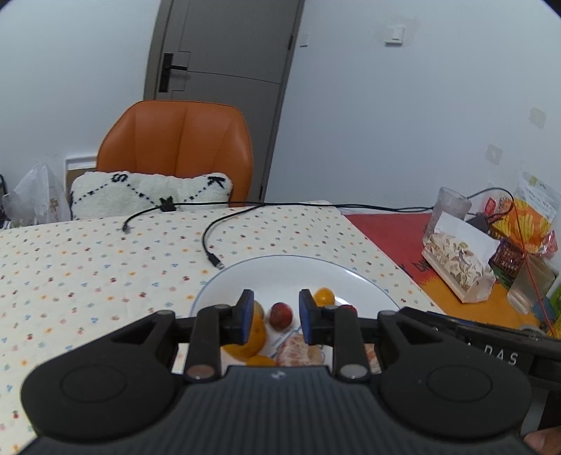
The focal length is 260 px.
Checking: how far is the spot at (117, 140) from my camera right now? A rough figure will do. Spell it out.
sixty-one centimetres
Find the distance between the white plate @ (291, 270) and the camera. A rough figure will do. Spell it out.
twenty-eight centimetres
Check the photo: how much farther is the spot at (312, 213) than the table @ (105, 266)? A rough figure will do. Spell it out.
twenty-three centimetres
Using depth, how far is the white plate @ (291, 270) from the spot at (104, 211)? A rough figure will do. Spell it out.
fifty-four centimetres
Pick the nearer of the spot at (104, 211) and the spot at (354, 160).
the spot at (104, 211)
